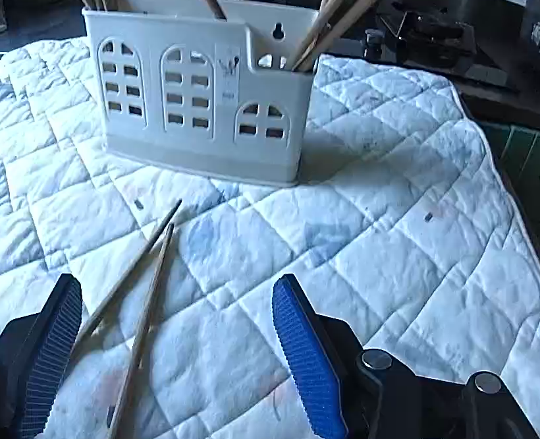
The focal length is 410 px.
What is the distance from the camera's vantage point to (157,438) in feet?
0.628

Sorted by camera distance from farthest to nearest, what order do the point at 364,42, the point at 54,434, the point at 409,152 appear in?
the point at 364,42 → the point at 409,152 → the point at 54,434

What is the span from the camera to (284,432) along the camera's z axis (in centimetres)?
20.4

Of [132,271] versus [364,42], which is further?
[364,42]

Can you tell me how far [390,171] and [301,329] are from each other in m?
0.318

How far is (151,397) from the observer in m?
0.207

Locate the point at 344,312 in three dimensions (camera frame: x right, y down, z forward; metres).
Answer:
(0.052, 0.063, 0.268)

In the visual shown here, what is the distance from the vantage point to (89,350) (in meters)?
0.221

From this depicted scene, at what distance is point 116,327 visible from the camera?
23.6 cm

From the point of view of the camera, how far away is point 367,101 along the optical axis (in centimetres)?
49.4

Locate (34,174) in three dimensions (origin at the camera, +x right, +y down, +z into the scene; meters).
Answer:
(-0.215, -0.039, 0.327)

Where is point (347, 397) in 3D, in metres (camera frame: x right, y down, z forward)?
(0.018, 0.037, 0.080)

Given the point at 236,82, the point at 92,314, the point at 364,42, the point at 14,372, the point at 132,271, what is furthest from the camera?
the point at 364,42

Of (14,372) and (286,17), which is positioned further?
(286,17)

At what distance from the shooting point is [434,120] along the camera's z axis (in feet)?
1.572

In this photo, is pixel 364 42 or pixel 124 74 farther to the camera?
pixel 364 42

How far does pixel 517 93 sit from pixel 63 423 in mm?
867

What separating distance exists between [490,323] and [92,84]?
0.516m

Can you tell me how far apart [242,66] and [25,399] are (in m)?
0.267

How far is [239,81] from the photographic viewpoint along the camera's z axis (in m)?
0.293

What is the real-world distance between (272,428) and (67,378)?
0.121m

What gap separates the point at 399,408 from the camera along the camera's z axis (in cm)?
7.2

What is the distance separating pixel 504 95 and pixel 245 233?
63.3 cm
